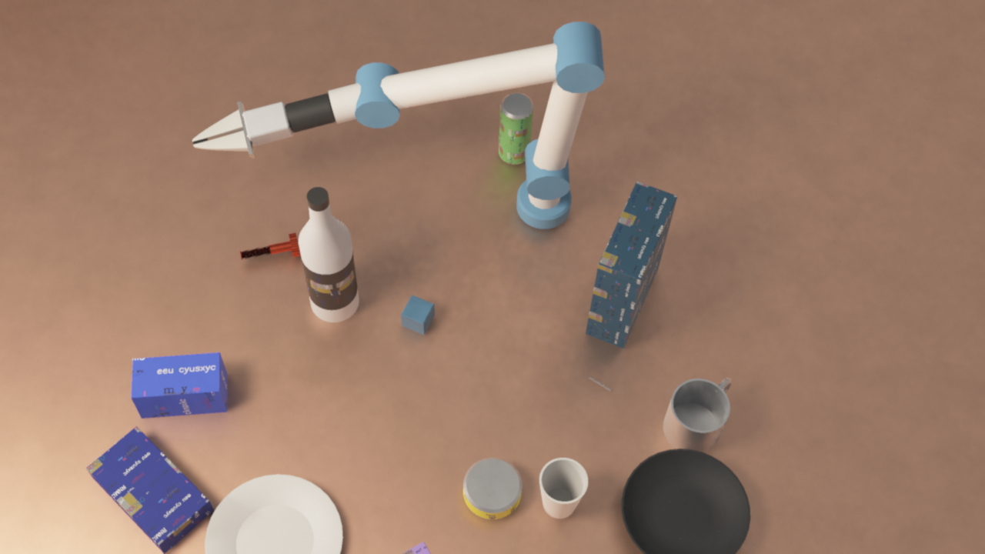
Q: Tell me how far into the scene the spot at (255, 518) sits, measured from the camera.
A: 6.2 feet
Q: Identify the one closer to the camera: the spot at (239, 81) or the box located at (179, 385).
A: the box located at (179, 385)
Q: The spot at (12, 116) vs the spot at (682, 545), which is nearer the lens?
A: the spot at (682, 545)
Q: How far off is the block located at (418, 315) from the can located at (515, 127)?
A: 1.1 feet
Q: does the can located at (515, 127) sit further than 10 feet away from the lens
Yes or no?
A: no
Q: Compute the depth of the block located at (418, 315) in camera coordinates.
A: 6.6 feet
